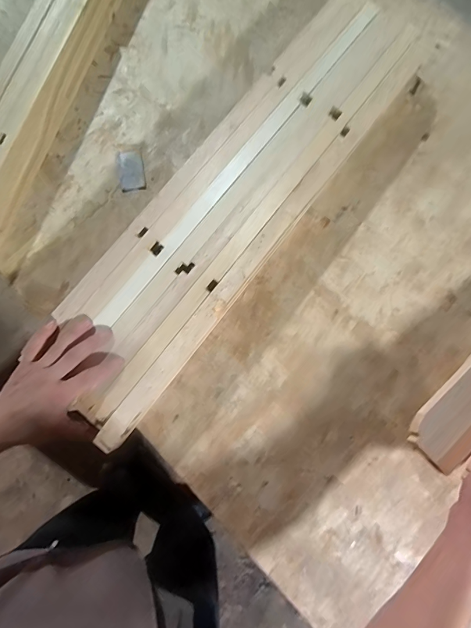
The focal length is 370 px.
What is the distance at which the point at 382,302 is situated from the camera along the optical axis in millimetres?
601

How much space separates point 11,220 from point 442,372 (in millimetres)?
743

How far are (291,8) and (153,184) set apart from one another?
0.453 metres

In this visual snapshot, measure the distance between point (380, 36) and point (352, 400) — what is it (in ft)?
1.971

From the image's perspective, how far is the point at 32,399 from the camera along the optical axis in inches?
17.87

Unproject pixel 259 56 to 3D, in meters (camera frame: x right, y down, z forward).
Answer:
(0.046, -0.491, 0.701)

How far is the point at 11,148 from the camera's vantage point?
575 millimetres

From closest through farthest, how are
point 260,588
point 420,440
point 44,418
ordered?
point 44,418
point 420,440
point 260,588

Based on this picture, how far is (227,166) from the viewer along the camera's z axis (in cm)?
55.6

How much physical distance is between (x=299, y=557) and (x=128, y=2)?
1.024 metres

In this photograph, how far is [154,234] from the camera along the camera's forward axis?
534mm

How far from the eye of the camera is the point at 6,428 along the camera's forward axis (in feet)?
1.445

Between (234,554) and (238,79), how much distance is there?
1450mm

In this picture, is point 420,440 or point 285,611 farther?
point 285,611

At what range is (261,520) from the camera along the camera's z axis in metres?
0.529

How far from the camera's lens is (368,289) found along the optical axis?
605mm

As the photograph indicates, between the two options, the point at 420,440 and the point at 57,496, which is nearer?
the point at 420,440

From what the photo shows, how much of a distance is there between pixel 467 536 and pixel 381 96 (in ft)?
2.036

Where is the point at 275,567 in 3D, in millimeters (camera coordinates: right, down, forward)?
(57, 359, 520)

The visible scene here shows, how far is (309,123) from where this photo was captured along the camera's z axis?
1.896 feet

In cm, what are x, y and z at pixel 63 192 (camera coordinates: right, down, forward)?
(-29.7, -21.1, 63.6)

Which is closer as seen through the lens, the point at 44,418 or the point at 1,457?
the point at 44,418

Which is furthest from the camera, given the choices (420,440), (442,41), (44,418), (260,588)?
(260,588)
